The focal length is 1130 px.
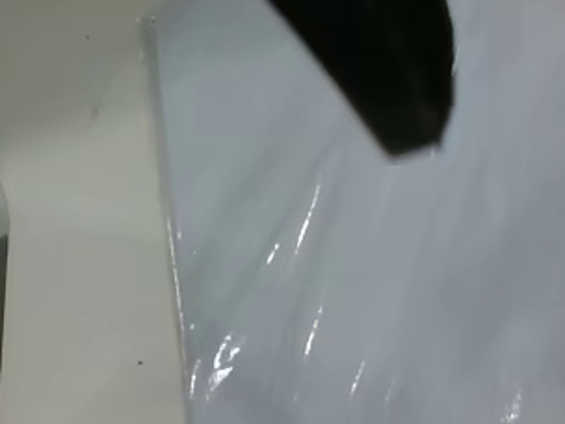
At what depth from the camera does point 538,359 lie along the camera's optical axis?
0.273 metres

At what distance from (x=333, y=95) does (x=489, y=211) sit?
66mm

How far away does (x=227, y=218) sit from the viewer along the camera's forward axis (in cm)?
33.6

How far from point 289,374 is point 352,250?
0.038m

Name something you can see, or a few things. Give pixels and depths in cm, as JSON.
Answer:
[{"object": "bag", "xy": [400, 337], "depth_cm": 29.3}]

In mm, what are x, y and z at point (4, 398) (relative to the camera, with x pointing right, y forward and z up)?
(-87, 349, -59)

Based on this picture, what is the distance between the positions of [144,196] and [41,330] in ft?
0.176

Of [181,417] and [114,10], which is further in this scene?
[114,10]

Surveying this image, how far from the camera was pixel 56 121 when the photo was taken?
15.45 inches

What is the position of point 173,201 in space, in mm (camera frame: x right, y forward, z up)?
(-34, 350, 3)

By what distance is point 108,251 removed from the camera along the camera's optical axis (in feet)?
1.162

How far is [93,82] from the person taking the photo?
392 millimetres

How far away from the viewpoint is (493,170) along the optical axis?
30.1 centimetres

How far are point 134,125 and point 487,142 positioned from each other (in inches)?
4.87

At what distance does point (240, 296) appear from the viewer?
0.322 meters

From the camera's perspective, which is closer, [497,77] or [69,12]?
[497,77]

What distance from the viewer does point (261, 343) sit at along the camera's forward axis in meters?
0.313

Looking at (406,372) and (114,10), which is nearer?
(406,372)
